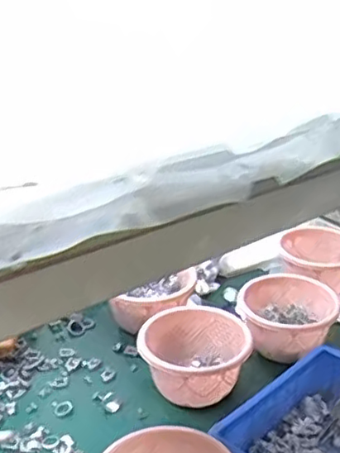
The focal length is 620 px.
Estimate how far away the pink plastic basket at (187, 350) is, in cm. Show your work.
Opposite edges: (136, 346), (253, 346)
True span ≈ 16.4 cm
Span in pixels = 253 - 136 = 117 px
Distance from the camera = focal length × true span / span in pixels = 620 × 16.4 / 117 = 86.9 cm
